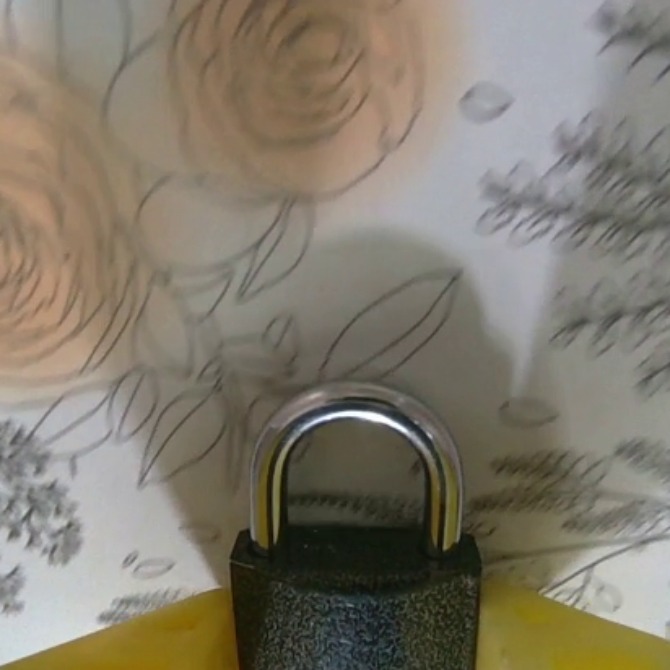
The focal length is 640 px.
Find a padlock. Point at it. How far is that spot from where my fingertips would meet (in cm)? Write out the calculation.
Where the fingertips would meet: pixel (357, 616), depth ≈ 9.4 cm
Padlock: pixel (356, 604), depth ≈ 7.8 cm
Ahead = object depth - fingertip depth = 7.8 - 9.4 = -1.6 cm
Right of the fingertips ≈ 0.0 cm
Down from the fingertips ≈ -0.7 cm
Total distance = sqrt(ahead^2 + right^2 + down^2) = sqrt((-1.6)^2 + 0.0^2 + (-0.7)^2) = 1.7 cm
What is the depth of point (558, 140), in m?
0.068
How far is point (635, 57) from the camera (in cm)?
6.4
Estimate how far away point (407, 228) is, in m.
0.072
